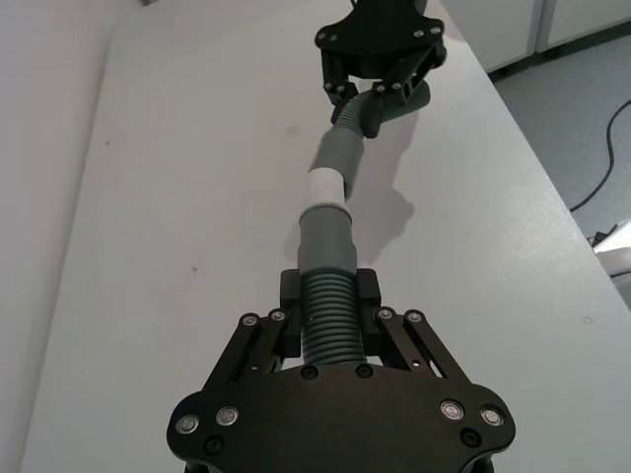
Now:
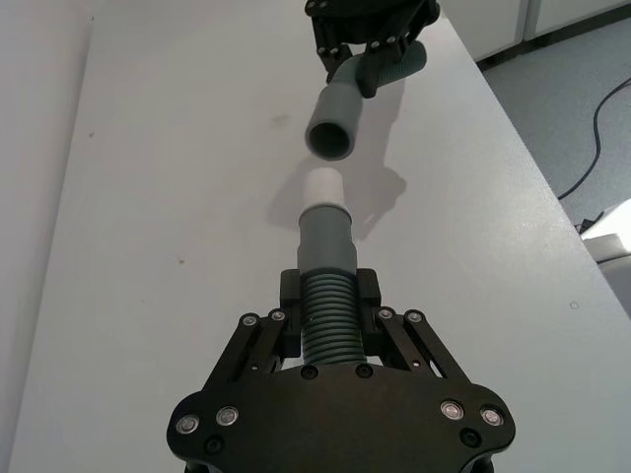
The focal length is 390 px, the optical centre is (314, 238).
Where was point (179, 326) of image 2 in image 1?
[191, 333]
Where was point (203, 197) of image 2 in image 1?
[216, 206]
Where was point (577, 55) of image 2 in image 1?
[590, 67]
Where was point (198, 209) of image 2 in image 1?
[211, 217]
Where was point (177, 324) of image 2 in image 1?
[189, 331]
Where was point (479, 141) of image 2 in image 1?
[491, 154]
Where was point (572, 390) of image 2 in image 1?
[585, 407]
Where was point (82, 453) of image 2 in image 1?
[93, 458]
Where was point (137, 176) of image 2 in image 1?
[152, 184]
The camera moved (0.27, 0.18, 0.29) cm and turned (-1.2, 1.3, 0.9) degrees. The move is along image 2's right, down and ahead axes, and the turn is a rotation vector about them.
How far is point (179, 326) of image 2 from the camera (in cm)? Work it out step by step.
Match in image 1: (191, 333)
Lens distortion: small
Without the rotation = (191, 333) rotated by (1.2, -1.3, -0.9) degrees = (183, 327)
Shift in x = 183 - 179 = 4 px, too small to triangulate
Estimated depth ~ 34.3 cm
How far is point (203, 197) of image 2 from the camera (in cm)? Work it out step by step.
Match in image 1: (216, 206)
Lens distortion: small
Without the rotation = (216, 206) rotated by (1.2, -1.3, -0.9) degrees = (206, 199)
Shift in x = 206 - 203 = 3 px, too small to triangulate
Estimated depth ~ 42.3 cm
